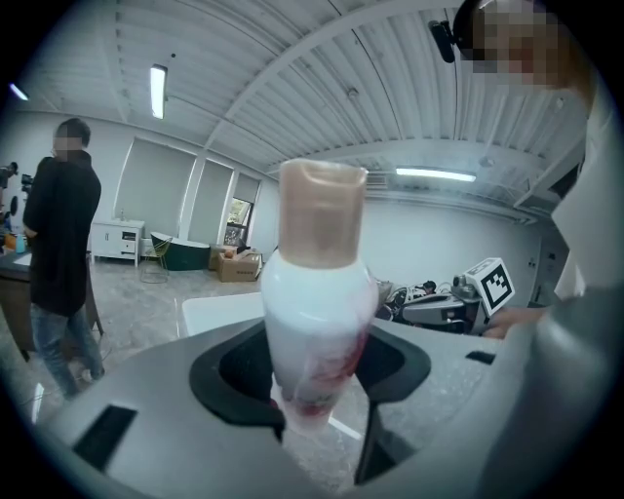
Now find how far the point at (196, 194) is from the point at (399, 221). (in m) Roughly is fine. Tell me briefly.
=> Around 5.0 metres, point to point.
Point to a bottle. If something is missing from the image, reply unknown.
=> (317, 313)
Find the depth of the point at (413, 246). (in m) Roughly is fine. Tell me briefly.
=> Somewhere near 3.0 metres.
